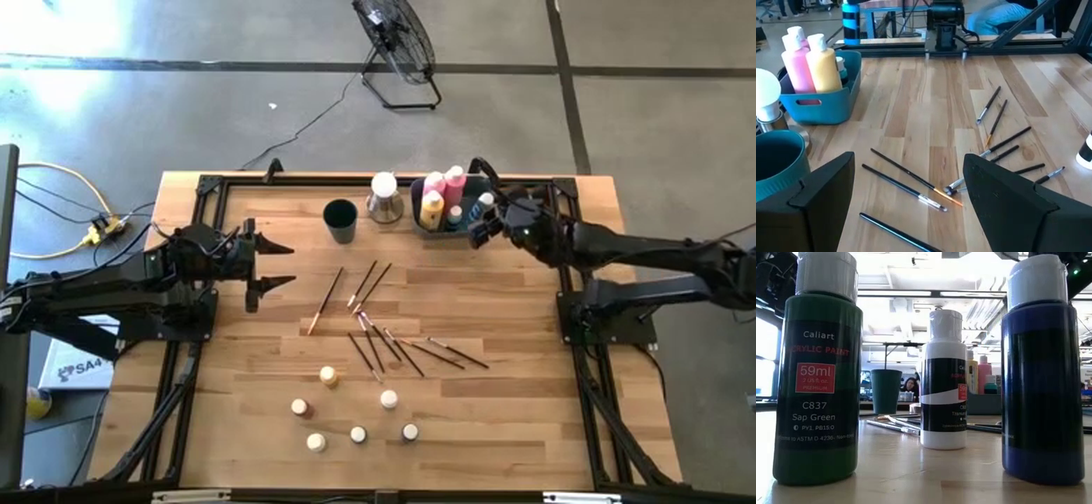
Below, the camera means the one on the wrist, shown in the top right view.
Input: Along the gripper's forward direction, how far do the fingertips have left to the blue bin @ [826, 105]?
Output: About 30.5 centimetres
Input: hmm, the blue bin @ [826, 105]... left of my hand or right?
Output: Left
